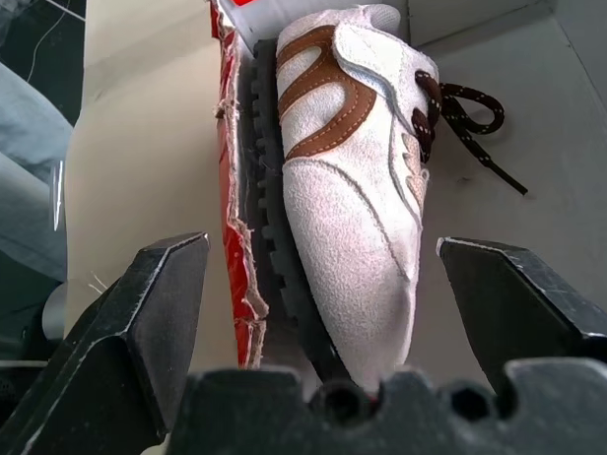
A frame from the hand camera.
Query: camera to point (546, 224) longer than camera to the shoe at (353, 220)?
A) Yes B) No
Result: A
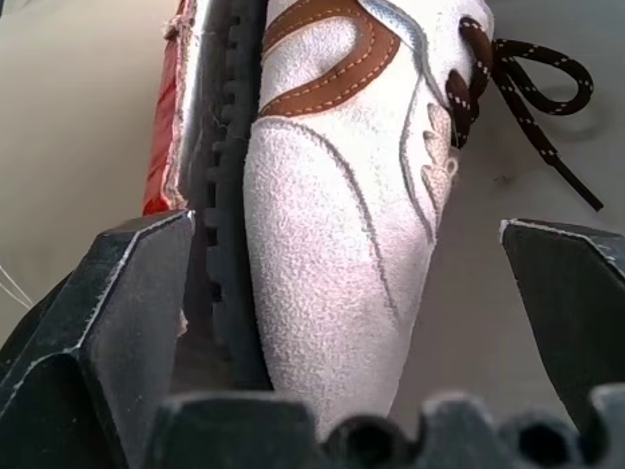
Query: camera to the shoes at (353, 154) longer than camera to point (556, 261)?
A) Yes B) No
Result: A
